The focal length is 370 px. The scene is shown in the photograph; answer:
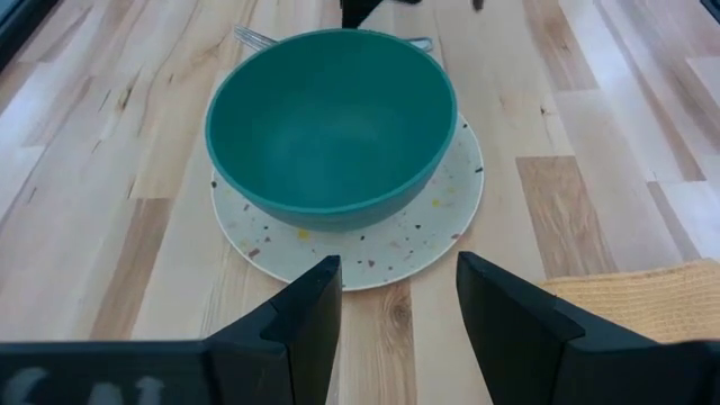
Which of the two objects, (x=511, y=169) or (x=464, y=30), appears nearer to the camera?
(x=511, y=169)

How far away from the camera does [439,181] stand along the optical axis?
0.882 feet

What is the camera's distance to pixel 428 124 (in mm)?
239

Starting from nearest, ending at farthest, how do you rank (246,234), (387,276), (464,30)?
1. (387,276)
2. (246,234)
3. (464,30)

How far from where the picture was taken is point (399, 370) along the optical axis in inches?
8.14

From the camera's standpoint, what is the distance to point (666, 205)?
255 mm

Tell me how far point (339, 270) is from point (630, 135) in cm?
30.3

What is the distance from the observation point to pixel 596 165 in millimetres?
276

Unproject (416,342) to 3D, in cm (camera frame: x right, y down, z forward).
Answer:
(3.1, 8.0, 21.4)

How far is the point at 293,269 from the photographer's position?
0.772 ft

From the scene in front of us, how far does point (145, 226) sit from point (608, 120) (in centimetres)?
37.4

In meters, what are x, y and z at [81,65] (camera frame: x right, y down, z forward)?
(-0.288, -0.143, 0.368)

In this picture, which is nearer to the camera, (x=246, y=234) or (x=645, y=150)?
(x=246, y=234)

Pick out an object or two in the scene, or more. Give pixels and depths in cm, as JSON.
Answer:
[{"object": "speckled white plate", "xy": [434, 231], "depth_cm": 24.6}]

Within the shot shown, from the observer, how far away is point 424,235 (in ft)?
0.81

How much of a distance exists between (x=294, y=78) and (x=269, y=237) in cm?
11.7

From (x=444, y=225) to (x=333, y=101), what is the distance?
0.13 metres

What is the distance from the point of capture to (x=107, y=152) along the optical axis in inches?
11.98
